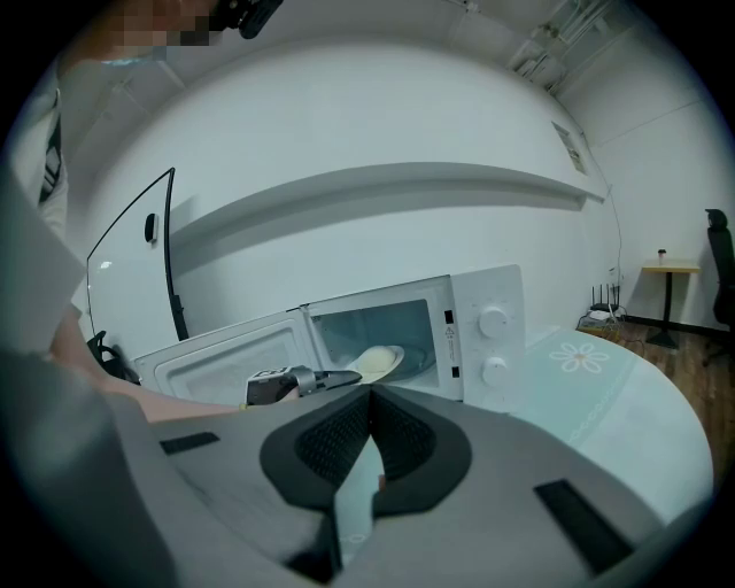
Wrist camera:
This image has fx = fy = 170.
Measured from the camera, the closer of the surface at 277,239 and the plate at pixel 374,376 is the plate at pixel 374,376.
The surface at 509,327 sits 19.6 centimeters from the camera.
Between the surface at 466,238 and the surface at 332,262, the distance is 70.7 centimeters.
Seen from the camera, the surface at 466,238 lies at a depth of 83.5 centimeters.
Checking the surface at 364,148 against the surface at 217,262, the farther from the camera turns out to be the surface at 217,262.
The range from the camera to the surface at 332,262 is 76.4 centimeters.
